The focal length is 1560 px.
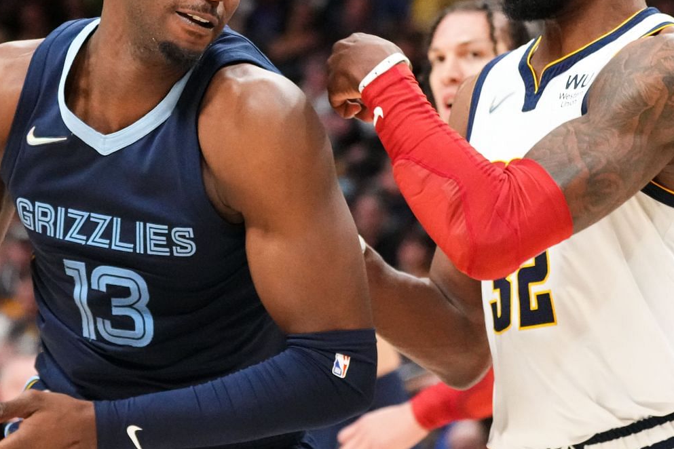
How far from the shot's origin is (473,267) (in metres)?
3.35

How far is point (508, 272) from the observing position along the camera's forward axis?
3.35 m

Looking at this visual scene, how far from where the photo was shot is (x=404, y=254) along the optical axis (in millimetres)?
10626

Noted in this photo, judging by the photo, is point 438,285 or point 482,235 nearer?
point 482,235

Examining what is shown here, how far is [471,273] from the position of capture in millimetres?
3378

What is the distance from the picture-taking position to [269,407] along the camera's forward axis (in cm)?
329

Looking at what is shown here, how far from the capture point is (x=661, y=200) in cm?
354

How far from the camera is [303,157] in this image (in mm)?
3329

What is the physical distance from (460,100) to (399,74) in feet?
1.62

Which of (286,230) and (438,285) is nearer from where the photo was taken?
(286,230)

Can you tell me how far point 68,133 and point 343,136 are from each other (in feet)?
31.6

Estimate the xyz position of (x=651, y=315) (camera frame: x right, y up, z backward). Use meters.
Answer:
(0.71, -0.21, -3.54)

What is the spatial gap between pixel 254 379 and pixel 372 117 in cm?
71

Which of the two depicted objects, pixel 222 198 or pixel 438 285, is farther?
pixel 438 285

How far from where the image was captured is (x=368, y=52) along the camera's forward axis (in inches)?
144

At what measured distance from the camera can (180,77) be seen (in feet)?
11.6

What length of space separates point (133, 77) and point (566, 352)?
46.1 inches

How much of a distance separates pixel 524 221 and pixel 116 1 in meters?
1.09

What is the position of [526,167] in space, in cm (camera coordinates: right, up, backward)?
(41, 12, -336)

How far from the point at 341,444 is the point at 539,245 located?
184 centimetres

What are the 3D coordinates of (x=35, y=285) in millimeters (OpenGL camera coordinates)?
(-727, -147, -3760)
